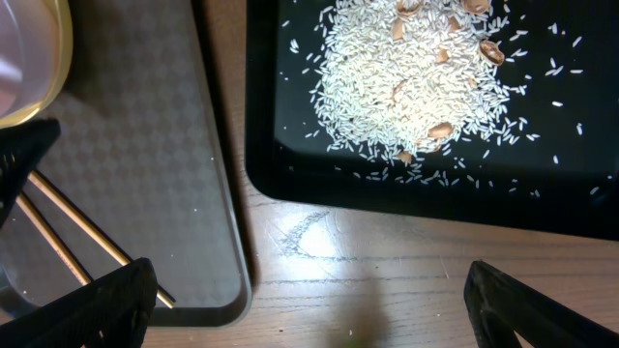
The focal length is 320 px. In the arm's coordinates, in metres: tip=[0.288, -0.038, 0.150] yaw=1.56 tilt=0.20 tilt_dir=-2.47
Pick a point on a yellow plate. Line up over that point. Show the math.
Yellow plate: at (22, 115)
Spot straight below the gripper: (333, 162)
Gap right in the picture: about -0.245 m
Gap up in the picture: about 0.036 m
Picture right, in the arm's axes = (cos(yaw), sin(yaw)) = (cos(1.56), sin(1.56)) = (0.011, 1.000)
Picture up, in the arm's axes = (-sin(yaw), cos(yaw)) = (-1.000, 0.011)
Move = gap right * picture right + gap up * picture up = -0.245 * (0.011, 1.000) + 0.036 * (-1.000, 0.011) = (-0.039, -0.245) m
New position = tip + move = (0.288, -0.038) + (-0.039, -0.245) = (0.249, -0.283) m
Length of the move = sqrt((-0.039)^2 + (-0.245)^2) = 0.248 m
Already lined up (within 0.02 m)? 0.248 >= 0.02, so no
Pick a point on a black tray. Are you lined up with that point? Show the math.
Black tray: at (291, 163)
Spot straight below the gripper: (333, 162)
Gap right in the picture: about -0.034 m
Gap up in the picture: about -0.002 m
Picture right, in the arm's axes = (cos(yaw), sin(yaw)) = (cos(1.56), sin(1.56)) = (0.011, 1.000)
Picture up, in the arm's axes = (-sin(yaw), cos(yaw)) = (-1.000, 0.011)
Move = gap right * picture right + gap up * picture up = -0.034 * (0.011, 1.000) + (-0.002) * (-1.000, 0.011) = (0.002, -0.034) m
New position = tip + move = (0.288, -0.038) + (0.002, -0.034) = (0.290, -0.072) m
Length of the move = sqrt(0.002^2 + (-0.034)^2) = 0.034 m
Lined up (within 0.02 m)? 0.034 >= 0.02, so no
